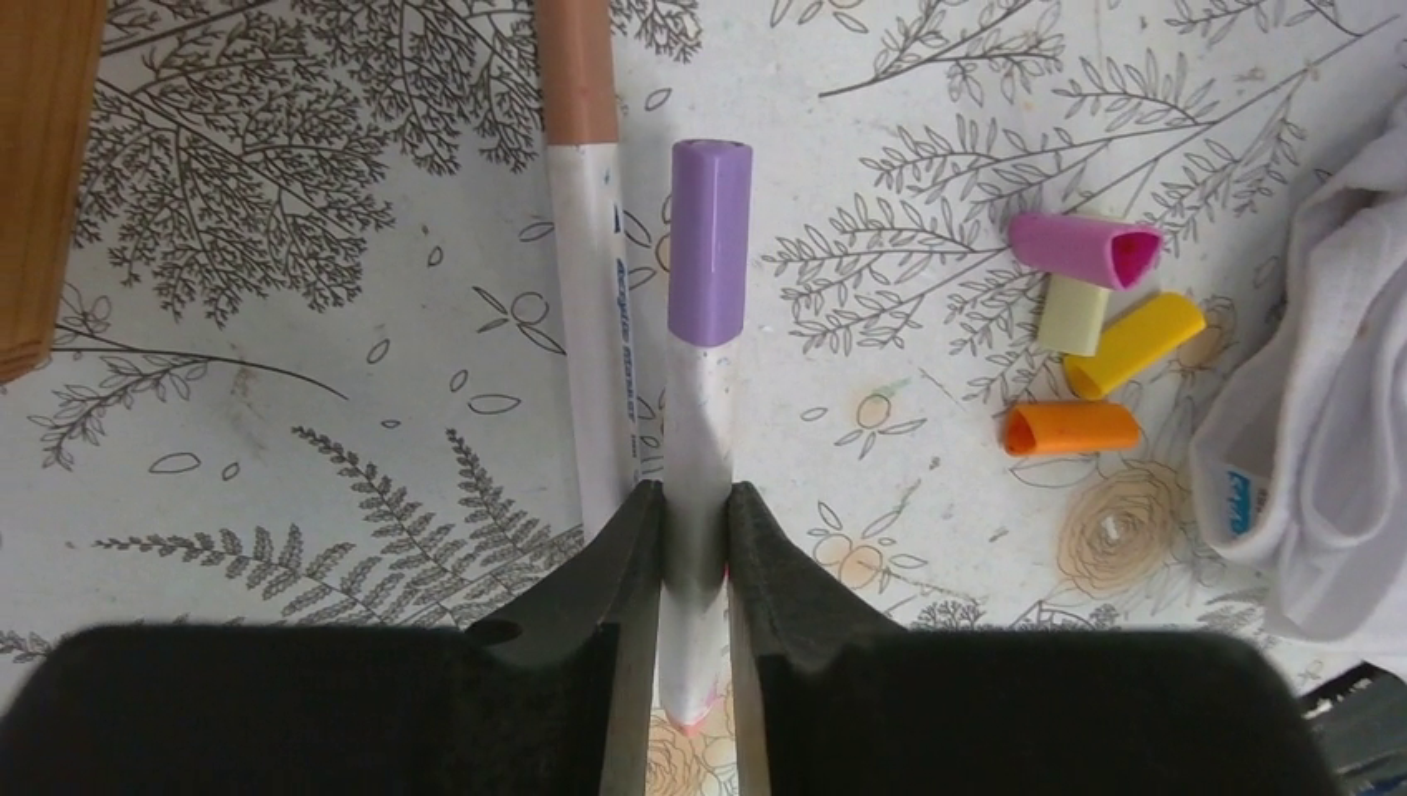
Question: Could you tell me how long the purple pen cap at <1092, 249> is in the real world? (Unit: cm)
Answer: About 3.0 cm.

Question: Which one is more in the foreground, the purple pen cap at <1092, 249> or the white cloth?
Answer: The purple pen cap.

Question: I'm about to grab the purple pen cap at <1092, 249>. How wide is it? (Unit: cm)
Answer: About 1.2 cm.

